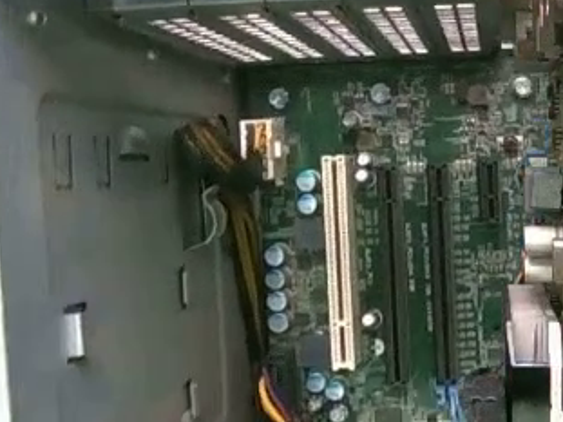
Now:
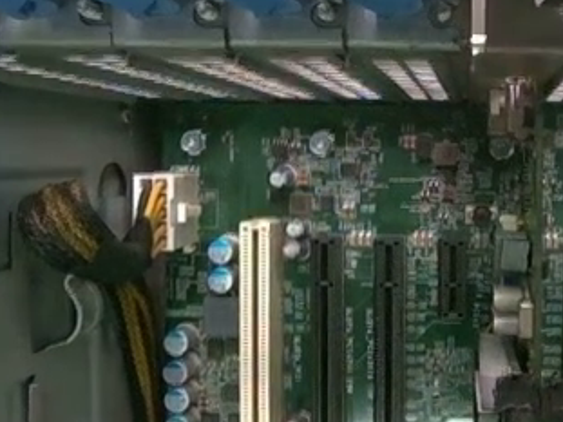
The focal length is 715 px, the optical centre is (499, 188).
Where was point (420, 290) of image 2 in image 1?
[464, 205]
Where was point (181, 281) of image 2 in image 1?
[274, 209]
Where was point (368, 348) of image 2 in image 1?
[424, 254]
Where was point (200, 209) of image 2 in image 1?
[288, 149]
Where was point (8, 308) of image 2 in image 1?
[169, 212]
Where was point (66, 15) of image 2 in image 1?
out of view
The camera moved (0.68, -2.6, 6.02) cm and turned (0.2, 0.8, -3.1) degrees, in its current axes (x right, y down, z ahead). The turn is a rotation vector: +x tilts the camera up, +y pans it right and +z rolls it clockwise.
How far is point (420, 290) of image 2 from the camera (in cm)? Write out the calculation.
Same point in image 1: (464, 205)
Lens distortion: small
With the camera's turn undone = (464, 205) rotated by (-0.2, -0.8, 3.1) degrees = (453, 205)
Parallax in y = 205 - 290 = -85 px
Pixels from centre = 205 - 188 = 17 px
Depth = (focal length * move down - pixels from centre * move ahead) / parallax = (715 * (-2.6) - 17 * 6.02) / (-85) = (-1859 - 102.34) / (-85) = -1961.34 / (-85) = 23.1 cm
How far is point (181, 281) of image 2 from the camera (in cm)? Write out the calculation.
Same point in image 1: (274, 209)
Lens distortion: small
With the camera's turn undone = (274, 209) rotated by (-0.2, -0.8, 3.1) degrees = (262, 199)
Parallax in y = 199 - 281 = -82 px
Pixels from centre = 199 - 188 = 11 px
Depth = (focal length * move down - pixels from centre * move ahead) / parallax = (715 * (-2.6) - 11 * 6.02) / (-82) = (-1859 - 66.22) / (-82) = -1925.22 / (-82) = 23.5 cm
